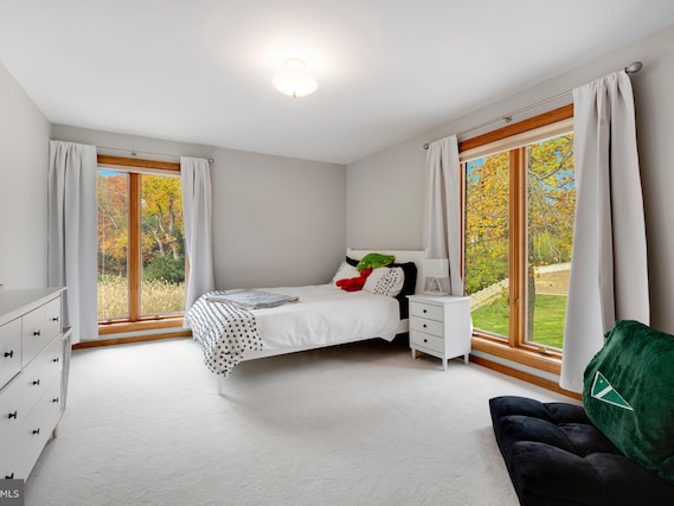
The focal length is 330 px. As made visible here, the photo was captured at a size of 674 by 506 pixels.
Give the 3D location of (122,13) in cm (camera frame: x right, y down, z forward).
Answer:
(-123, -137, 185)

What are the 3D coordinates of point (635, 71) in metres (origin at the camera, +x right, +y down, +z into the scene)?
(1.91, -1.17, 2.25)

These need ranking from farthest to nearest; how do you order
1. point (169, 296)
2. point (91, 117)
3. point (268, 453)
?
point (169, 296)
point (91, 117)
point (268, 453)

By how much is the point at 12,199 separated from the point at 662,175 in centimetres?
463

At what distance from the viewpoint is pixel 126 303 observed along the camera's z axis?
13.0ft

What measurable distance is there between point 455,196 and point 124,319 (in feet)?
13.4

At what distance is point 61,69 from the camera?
2.40 meters

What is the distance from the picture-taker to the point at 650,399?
133 centimetres

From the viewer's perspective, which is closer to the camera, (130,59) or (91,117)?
(130,59)

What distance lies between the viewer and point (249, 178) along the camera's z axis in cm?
457

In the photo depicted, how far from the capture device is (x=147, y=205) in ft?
13.3

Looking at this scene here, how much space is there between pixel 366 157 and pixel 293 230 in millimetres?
1516

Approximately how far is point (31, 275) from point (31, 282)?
0.07 metres

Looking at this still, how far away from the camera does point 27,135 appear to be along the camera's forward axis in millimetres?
2814

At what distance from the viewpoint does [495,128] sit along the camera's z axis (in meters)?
3.16

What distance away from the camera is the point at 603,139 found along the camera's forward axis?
92.0 inches

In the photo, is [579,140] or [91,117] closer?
[579,140]

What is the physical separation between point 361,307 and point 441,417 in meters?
1.26

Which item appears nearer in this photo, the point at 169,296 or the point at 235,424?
the point at 235,424

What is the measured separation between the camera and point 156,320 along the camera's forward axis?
13.2ft

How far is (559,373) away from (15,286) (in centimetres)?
439

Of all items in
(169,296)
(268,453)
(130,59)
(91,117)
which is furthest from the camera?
(169,296)

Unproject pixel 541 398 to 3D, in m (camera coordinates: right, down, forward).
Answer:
(1.53, 1.09, 2.58)
